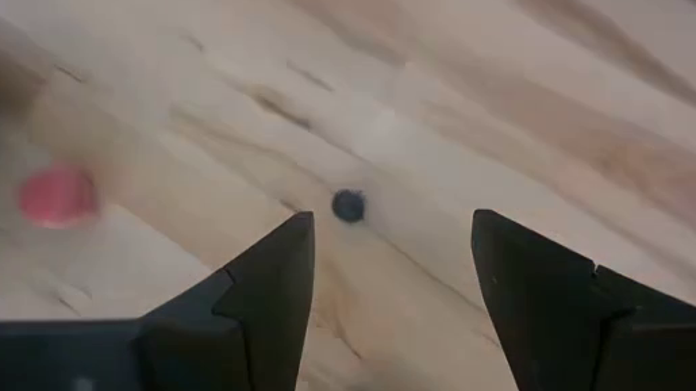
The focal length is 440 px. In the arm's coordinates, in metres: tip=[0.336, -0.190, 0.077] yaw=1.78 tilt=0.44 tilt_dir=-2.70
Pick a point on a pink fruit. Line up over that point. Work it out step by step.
Pink fruit: at (56, 195)
Spot straight below the gripper: (396, 204)
Error right in the image: about -0.153 m
Error up in the image: about 0.003 m
Image right, in the arm's axes = (cos(yaw), sin(yaw)) = (cos(1.78), sin(1.78)) = (-0.208, 0.978)
Image up, in the arm's axes = (-sin(yaw), cos(yaw)) = (-0.978, -0.208)
Move = error right * image right + error up * image up = -0.153 * (-0.208, 0.978) + 0.003 * (-0.978, -0.208) = (0.029, -0.150) m
New position = tip + move = (0.336, -0.190) + (0.029, -0.150) = (0.365, -0.340) m
Length of the move = sqrt(0.029^2 + (-0.150)^2) = 0.153 m
Already lined up (within 0.02 m)? 0.153 >= 0.02, so no
